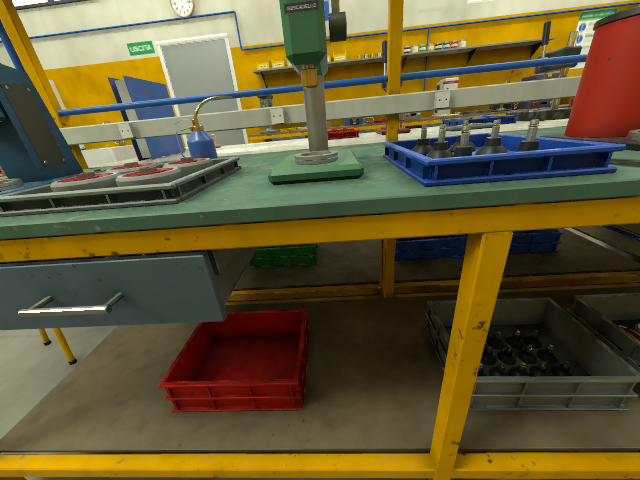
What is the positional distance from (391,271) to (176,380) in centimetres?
86.4

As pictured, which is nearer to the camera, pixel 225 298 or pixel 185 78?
pixel 225 298

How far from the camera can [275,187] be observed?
1.382 ft

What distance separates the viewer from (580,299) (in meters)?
0.880

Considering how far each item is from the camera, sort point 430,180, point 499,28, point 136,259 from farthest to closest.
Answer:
1. point 499,28
2. point 136,259
3. point 430,180

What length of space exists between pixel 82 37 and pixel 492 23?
539.6cm

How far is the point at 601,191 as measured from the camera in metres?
0.306

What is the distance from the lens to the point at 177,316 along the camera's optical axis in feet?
1.370

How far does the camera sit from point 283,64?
3297mm

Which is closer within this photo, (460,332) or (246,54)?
(460,332)

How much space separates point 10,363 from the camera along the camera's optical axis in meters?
1.263

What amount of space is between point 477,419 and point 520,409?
122 mm

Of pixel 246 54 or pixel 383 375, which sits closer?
pixel 383 375

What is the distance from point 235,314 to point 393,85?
984mm

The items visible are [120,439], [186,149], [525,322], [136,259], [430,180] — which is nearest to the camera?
[430,180]

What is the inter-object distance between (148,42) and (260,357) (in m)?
4.510

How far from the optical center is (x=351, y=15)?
127.70 inches

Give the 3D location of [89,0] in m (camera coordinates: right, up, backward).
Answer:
(-2.961, 3.077, -3.277)

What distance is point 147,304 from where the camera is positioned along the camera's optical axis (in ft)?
1.342

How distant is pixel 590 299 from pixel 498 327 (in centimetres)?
31.1

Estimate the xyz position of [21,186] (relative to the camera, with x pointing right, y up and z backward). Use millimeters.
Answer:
(-647, 116, -553)

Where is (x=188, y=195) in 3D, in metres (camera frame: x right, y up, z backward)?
(-0.208, 0.070, -0.403)

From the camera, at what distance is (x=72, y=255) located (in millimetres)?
379
